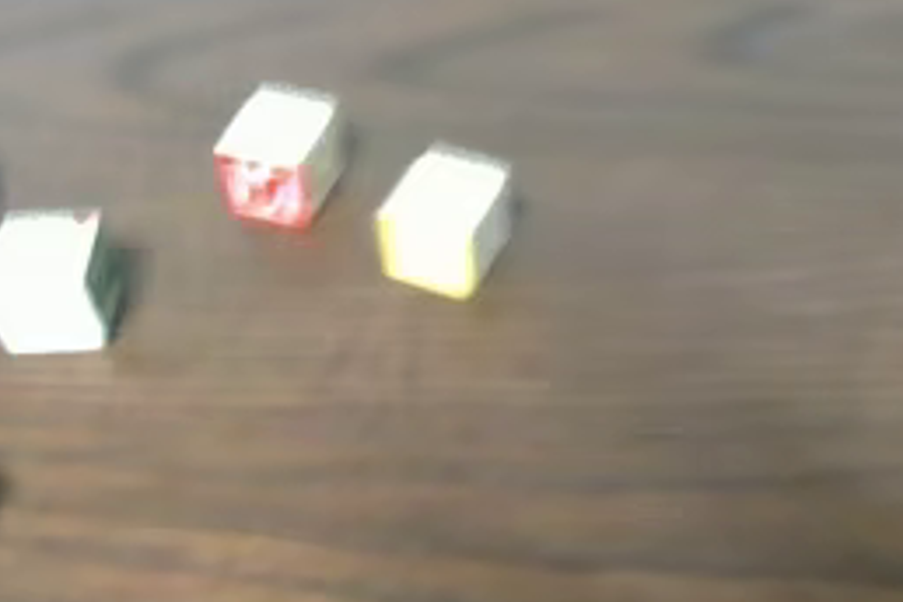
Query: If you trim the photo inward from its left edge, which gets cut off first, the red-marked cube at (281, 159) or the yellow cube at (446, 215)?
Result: The red-marked cube
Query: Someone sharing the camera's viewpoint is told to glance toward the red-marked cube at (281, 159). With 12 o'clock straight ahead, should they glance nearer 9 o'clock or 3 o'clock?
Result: 9 o'clock
